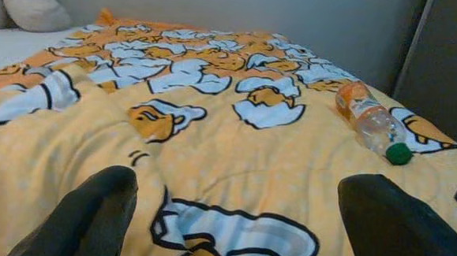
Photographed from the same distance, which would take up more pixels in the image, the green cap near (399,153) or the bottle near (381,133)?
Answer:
The bottle
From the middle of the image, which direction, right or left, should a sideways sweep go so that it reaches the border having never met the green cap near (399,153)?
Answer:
Left
